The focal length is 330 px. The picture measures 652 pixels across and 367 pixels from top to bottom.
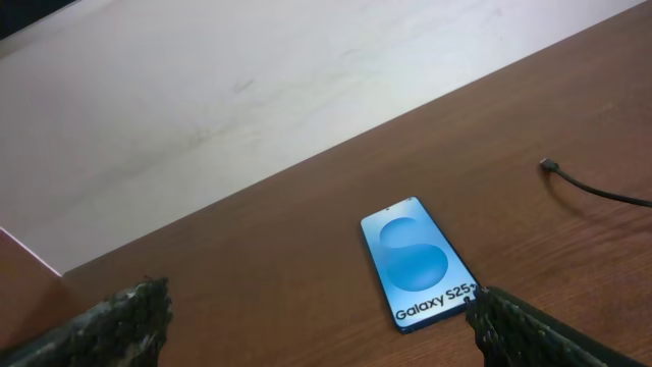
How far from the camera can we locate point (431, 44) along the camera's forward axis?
57.8cm

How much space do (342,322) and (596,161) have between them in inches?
11.79

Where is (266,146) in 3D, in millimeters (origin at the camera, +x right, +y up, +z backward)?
(-113, 71, -618)

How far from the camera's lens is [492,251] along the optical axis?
0.296 metres

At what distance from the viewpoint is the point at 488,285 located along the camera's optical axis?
10.68 inches

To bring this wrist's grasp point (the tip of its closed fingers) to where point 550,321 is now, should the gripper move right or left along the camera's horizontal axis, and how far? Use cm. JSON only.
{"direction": "right", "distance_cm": 5.2}

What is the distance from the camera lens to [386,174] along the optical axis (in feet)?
1.557

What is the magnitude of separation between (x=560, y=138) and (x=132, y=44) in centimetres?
61.6

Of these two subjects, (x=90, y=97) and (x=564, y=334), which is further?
(x=90, y=97)

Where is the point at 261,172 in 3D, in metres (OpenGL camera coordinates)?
(-0.126, 0.022, -0.640)

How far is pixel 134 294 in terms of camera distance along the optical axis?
0.276ft

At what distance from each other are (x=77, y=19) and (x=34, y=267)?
482 millimetres

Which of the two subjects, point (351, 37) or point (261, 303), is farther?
point (351, 37)

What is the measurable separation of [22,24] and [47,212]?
0.326 metres

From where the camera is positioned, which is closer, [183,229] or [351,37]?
[351,37]

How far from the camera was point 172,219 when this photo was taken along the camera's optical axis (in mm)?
658

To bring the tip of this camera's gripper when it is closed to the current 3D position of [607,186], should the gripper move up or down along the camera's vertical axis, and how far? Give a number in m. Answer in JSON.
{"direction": "up", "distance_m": 0.032}

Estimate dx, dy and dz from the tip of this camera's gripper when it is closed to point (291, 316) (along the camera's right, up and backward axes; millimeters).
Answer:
(-34, -99, -237)

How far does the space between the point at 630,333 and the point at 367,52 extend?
499mm

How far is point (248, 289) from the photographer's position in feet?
1.300

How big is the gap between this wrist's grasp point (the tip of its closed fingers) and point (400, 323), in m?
0.205

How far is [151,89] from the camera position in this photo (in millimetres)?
547

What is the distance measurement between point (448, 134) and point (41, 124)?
0.665 metres

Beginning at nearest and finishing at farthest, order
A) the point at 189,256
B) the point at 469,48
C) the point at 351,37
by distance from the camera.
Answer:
1. the point at 189,256
2. the point at 351,37
3. the point at 469,48

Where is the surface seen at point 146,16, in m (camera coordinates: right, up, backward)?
(-0.277, 0.256, -0.501)

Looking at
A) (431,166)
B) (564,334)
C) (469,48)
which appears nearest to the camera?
(564,334)

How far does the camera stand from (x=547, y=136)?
0.396 metres
